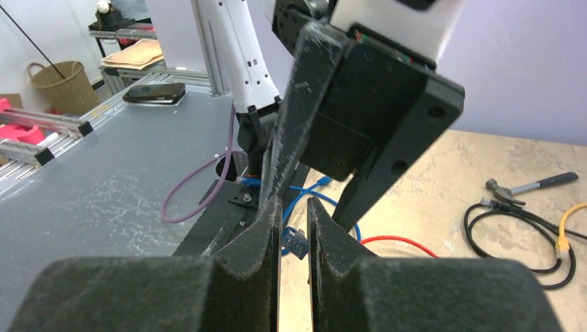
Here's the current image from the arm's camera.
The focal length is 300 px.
<question>Measure the straight-line distance from the surface at (169, 63) to the surface at (322, 166).</question>
<answer>Around 39.1 inches, point to point.</answer>
<question>distance camera the surface at (464, 22)</question>
<answer>22.3 inches from the camera.</answer>
<question>What's the distance to the surface at (90, 65) from the camera position?</question>
<answer>105.2 inches, roughly.</answer>
<question>which is nearer, the surface at (111, 126) or the surface at (347, 218)</question>
<answer>Should be the surface at (347, 218).</answer>
<question>is the surface at (169, 63) further away than 74 inches from cam
(yes/no)</question>
<answer>No</answer>
<question>What depth does the camera see the surface at (340, 242) at?</question>
<answer>3.9 inches from the camera.</answer>
<question>Distance of the surface at (322, 166) from the lens?</question>
<answer>The camera is 8.3 inches from the surface at (322, 166).</answer>
<question>How far from the surface at (111, 126) is the surface at (340, 242)?</question>
<answer>Straight line: 31.5 inches.</answer>
